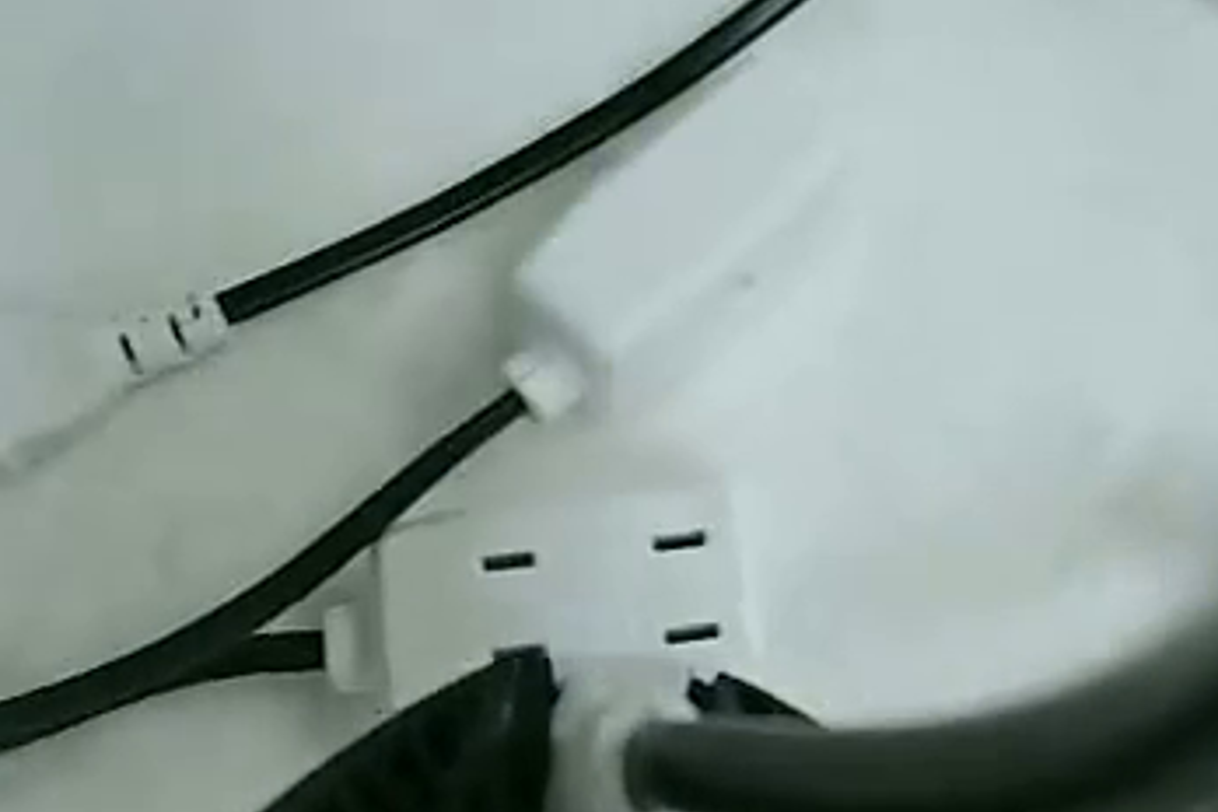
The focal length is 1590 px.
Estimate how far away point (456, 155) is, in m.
0.245
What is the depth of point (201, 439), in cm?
23.4
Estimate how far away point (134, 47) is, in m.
0.255
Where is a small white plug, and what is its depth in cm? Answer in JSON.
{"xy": [26, 383], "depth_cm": 22.1}
